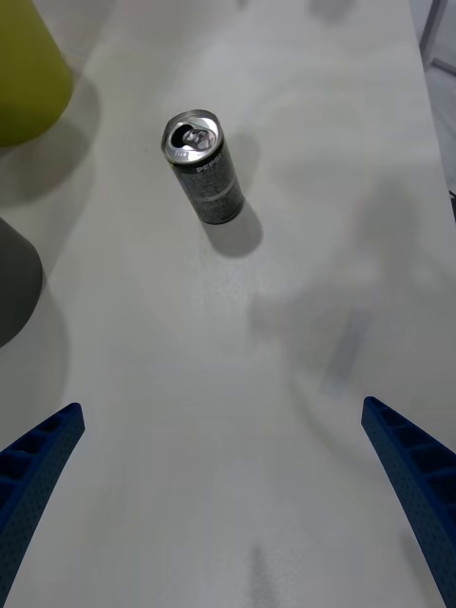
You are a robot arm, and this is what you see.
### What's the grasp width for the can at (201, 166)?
approximately 5.0 centimeters

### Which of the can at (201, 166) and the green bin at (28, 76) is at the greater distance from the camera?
the green bin

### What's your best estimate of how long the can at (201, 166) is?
approximately 11.2 centimeters

